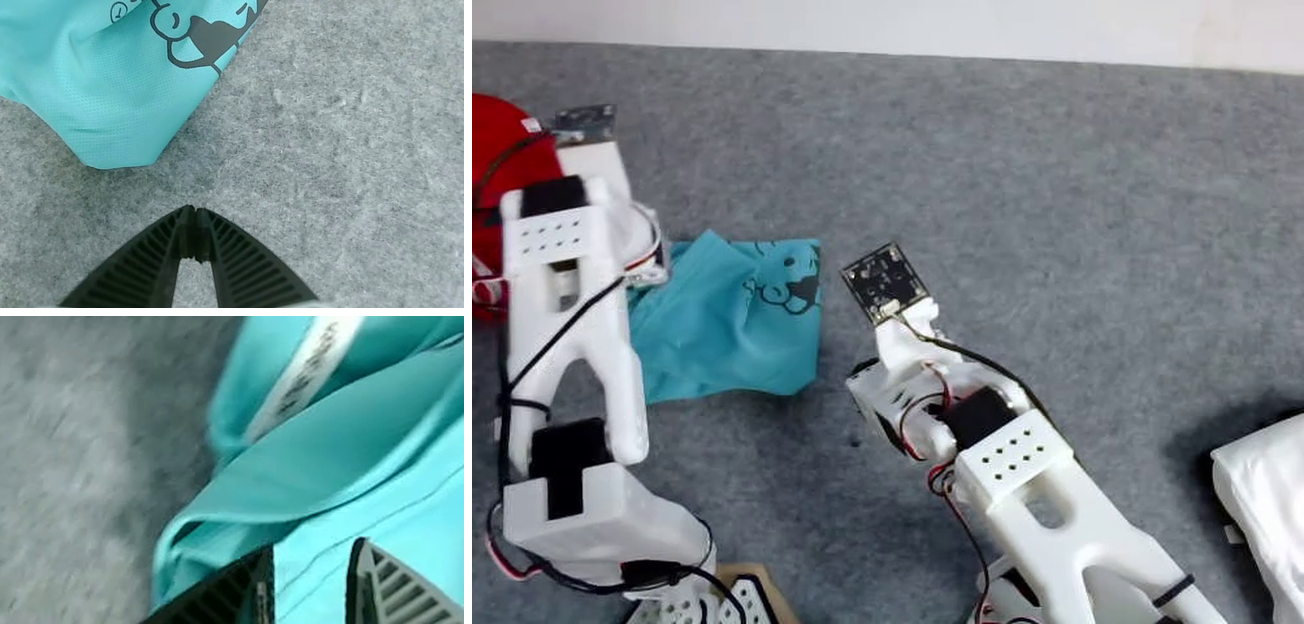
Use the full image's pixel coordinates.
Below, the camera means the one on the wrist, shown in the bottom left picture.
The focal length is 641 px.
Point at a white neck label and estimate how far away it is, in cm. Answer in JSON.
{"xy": [319, 342], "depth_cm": 15.4}
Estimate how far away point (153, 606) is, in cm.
17.6
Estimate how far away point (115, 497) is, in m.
0.18
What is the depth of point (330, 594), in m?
0.17
